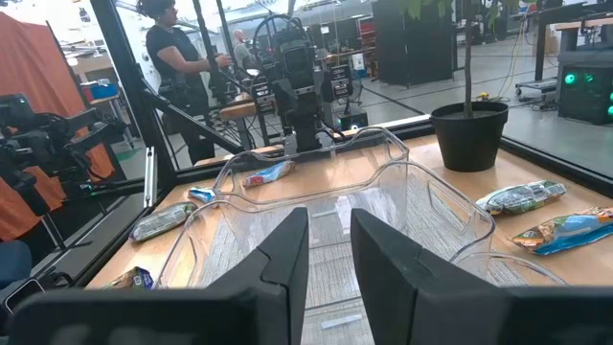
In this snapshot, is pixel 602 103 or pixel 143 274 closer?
pixel 143 274

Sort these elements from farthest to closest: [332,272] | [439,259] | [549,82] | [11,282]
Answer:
[549,82] > [11,282] > [332,272] > [439,259]

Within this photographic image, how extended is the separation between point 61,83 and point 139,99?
2.99 m

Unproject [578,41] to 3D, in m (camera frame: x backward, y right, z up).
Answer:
(-3.076, 2.752, 1.311)

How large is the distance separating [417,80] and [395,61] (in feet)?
1.57

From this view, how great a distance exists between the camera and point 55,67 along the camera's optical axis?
2.85 meters

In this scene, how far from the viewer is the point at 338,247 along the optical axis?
0.38m

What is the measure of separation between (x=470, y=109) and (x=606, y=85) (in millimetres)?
3120

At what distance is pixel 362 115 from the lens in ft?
8.75

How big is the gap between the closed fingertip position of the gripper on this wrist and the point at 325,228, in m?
0.33

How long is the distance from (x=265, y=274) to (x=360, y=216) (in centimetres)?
4.4

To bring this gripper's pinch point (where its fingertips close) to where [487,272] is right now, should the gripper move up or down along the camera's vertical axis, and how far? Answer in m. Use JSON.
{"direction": "down", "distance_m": 0.081}

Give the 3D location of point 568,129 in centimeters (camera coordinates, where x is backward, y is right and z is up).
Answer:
(-260.2, 224.1, 35.7)

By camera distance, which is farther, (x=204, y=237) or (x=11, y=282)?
(x=11, y=282)

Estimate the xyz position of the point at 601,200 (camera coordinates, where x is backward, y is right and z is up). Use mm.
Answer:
(-376, 365, -36)

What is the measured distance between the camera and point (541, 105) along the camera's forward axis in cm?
326.5

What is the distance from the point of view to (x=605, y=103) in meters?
2.60

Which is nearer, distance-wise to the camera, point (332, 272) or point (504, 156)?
point (332, 272)

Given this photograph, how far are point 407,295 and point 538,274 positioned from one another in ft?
1.02

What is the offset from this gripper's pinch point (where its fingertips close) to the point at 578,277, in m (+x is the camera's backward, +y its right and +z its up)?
(-0.171, 0.239, -0.079)

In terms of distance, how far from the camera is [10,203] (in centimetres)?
211.1

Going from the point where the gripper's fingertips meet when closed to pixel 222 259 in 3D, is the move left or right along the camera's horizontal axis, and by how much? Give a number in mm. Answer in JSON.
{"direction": "left", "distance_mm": 123}

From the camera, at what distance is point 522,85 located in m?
3.51

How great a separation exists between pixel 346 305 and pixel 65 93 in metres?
3.61

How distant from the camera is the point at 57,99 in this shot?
277.6 centimetres

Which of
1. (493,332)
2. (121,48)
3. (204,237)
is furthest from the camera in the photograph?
(121,48)

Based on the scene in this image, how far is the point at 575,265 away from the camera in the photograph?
29.2 cm
